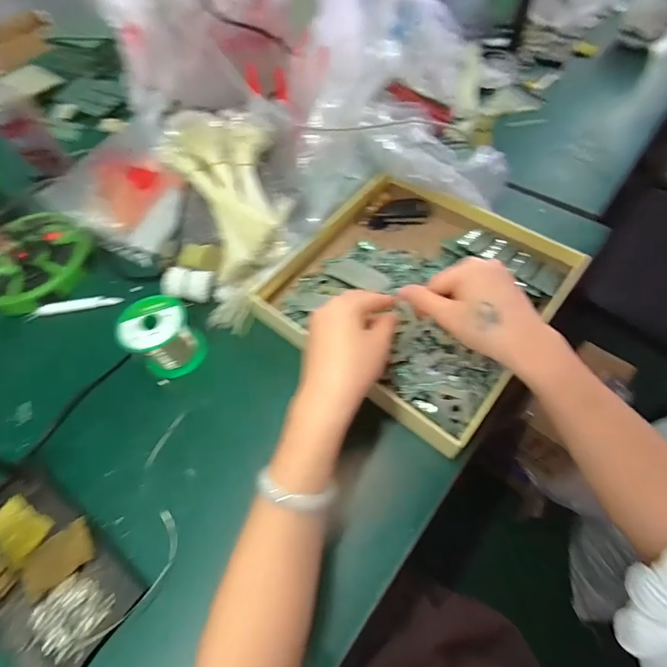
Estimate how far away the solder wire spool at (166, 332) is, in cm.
43.8
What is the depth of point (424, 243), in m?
0.44
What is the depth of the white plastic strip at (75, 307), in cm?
51.7
